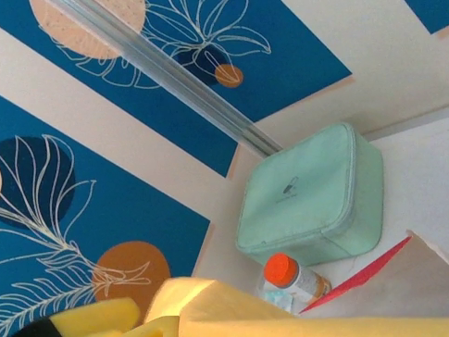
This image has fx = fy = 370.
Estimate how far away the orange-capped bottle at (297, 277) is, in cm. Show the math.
Actual size: about 4.7 cm
Edge pixels: (288, 292), (304, 267)
Apparent size = sqrt((304 - 288)^2 + (292 - 267)^2) = 30 px
Distance = focal length * actual size / apparent size = 370 * 4.7 / 30 = 58.0 cm
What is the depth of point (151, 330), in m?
0.083
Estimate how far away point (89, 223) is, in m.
0.648
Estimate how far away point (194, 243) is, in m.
0.751
